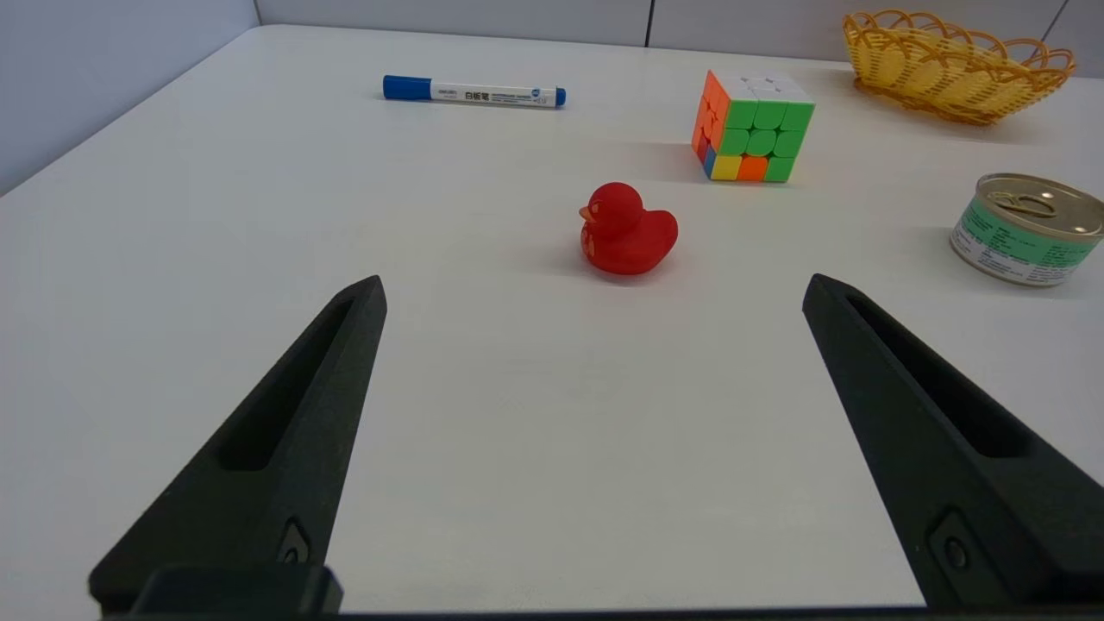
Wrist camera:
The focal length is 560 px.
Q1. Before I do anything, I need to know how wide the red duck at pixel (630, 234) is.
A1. ~4.7 centimetres

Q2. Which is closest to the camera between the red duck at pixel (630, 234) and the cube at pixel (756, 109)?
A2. the red duck

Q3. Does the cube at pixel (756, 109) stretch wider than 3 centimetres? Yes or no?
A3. yes

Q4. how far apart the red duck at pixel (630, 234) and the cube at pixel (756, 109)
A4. ~13.7 centimetres

